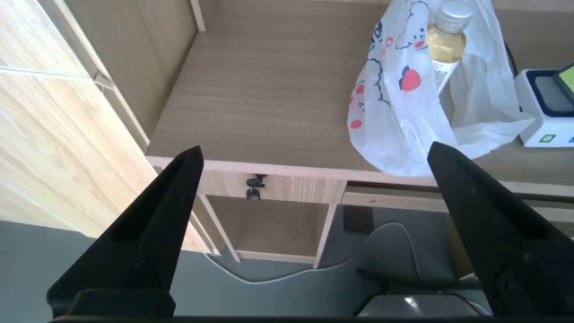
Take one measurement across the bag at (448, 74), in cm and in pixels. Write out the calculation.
True size ~ 24.8 cm
Edges: (348, 111), (506, 53)
Apparent size = sqrt((506 - 348)**2 + (111 - 53)**2) = 168 px
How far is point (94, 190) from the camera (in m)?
0.669
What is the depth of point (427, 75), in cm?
33.6
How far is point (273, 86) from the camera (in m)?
0.524
